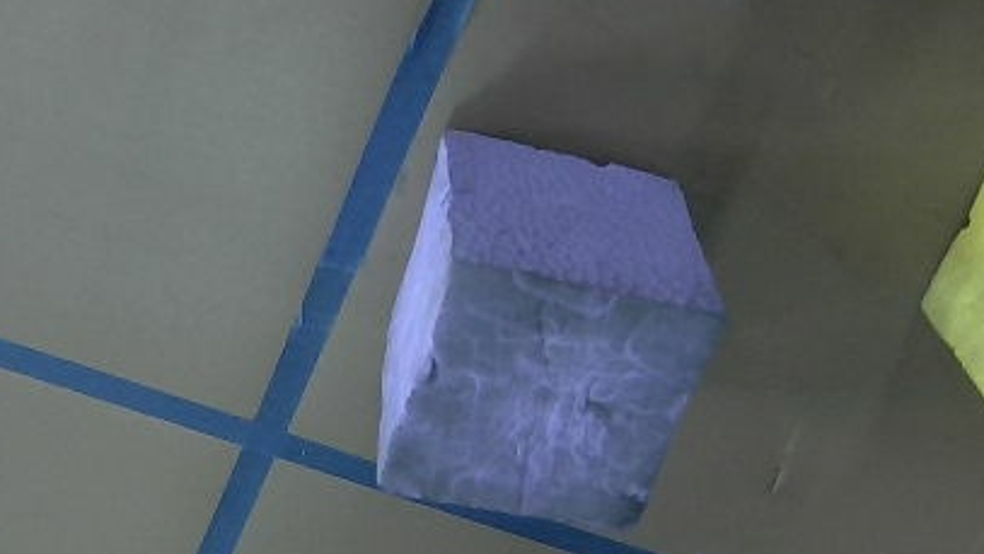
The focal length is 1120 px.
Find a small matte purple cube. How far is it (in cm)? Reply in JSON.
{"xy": [542, 335], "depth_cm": 22.5}
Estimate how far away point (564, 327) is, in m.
0.224
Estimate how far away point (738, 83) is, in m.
0.259
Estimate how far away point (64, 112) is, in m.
0.270
